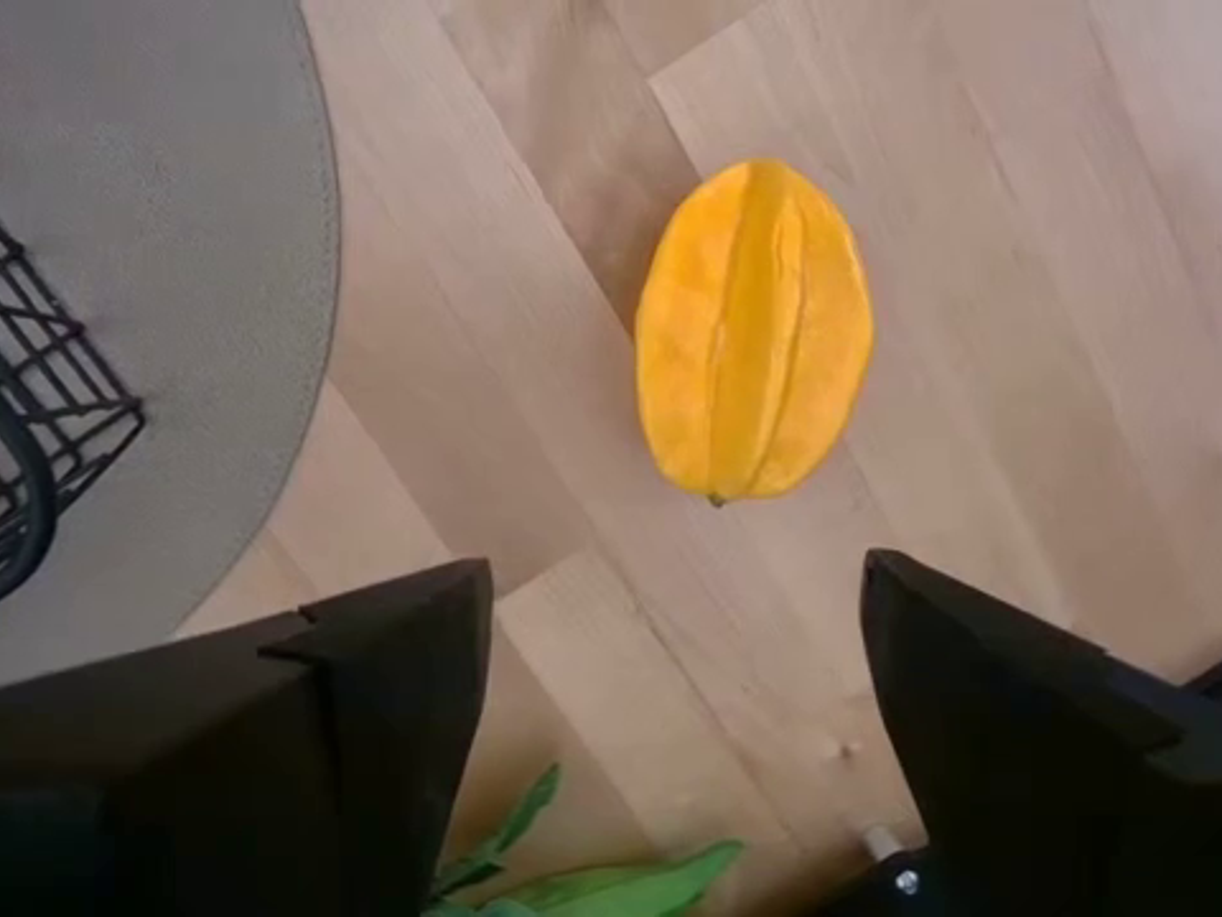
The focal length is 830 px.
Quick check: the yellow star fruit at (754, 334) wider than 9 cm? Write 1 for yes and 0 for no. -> 0
